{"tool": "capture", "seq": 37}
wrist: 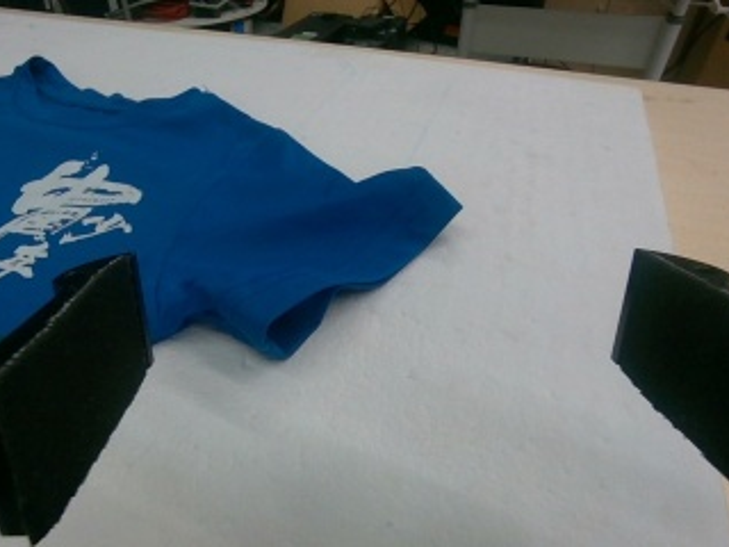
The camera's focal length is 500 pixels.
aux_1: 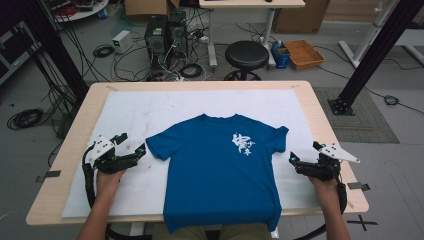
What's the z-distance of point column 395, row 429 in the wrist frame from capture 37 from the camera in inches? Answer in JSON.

{"answer_in": 6}

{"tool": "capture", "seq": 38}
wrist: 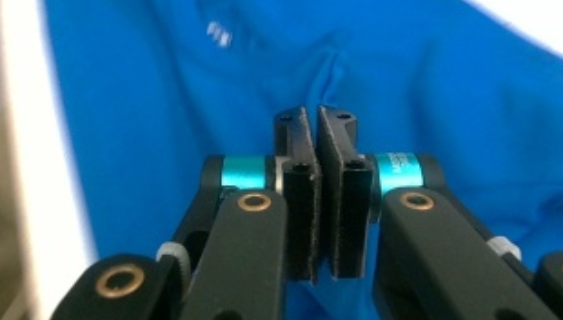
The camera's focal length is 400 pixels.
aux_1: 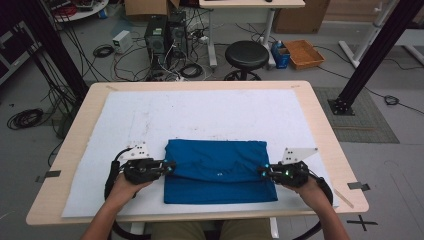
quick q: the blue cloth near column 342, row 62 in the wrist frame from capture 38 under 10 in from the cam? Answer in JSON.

{"answer": true}

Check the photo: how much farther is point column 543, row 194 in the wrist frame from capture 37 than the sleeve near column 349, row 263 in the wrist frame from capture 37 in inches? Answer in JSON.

{"answer_in": 2}

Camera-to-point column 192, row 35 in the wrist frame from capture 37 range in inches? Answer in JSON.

{"answer_in": 17}

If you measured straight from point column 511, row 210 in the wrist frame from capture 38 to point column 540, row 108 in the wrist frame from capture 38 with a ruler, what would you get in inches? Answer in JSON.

{"answer_in": 2}

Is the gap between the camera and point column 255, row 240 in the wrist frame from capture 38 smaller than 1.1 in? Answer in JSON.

{"answer": false}

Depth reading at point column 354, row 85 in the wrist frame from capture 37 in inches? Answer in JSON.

{"answer_in": 14}

